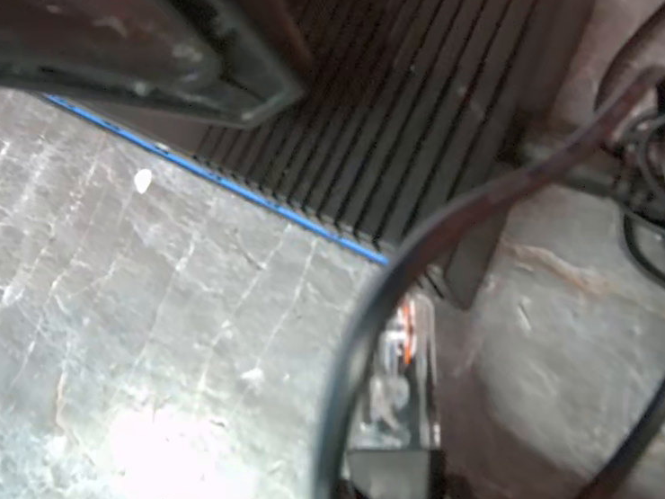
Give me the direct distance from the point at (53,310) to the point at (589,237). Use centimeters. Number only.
11.6

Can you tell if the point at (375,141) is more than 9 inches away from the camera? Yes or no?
No.

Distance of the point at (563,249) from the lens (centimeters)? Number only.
11.1

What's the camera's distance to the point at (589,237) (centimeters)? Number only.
11.0

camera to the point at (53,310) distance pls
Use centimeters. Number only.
14.5

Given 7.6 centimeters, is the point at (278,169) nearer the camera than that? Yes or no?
No.

